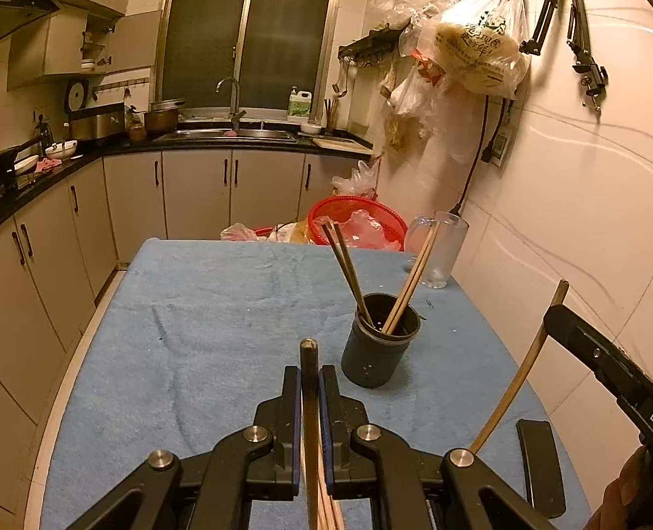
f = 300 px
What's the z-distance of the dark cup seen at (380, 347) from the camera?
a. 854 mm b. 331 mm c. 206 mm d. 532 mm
b.
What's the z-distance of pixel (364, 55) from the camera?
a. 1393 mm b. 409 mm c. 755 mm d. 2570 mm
a.
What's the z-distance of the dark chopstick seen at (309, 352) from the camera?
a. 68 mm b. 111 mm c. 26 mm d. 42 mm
b.
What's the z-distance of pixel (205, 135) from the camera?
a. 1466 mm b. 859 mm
a.
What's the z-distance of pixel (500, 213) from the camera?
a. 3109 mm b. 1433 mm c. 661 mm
c.
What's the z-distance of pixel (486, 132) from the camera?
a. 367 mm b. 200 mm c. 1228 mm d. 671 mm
d.
